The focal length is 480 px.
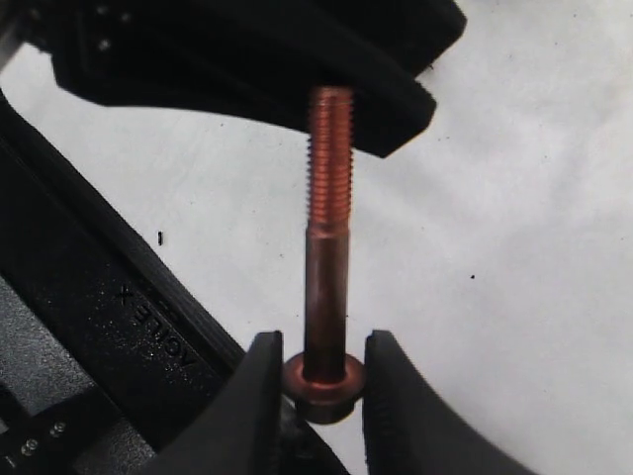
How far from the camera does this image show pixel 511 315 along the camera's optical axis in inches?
9.52

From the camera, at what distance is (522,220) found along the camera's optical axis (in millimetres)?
236

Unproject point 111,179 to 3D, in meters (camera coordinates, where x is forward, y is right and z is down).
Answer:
(0.296, -0.129, -0.022)

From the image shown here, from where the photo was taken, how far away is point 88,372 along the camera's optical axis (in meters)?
0.306

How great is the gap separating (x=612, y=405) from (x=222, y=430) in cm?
23.0

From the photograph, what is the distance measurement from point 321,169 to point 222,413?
46mm

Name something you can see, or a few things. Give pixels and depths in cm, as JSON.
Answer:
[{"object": "copper bolt", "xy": [326, 248], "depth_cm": 9.5}]

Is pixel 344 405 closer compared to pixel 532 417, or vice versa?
pixel 344 405

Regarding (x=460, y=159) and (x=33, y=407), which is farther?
(x=33, y=407)

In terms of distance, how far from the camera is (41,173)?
0.301 metres

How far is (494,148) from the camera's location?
23.6 centimetres

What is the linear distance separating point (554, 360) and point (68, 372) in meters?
0.285

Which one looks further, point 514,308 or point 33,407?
point 33,407

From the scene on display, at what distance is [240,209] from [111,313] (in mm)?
106

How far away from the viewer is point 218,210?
0.278 metres

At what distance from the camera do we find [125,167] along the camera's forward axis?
293 mm

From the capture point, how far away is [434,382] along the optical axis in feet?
0.839

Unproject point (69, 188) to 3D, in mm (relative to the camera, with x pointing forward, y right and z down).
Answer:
(298, -155, -16)
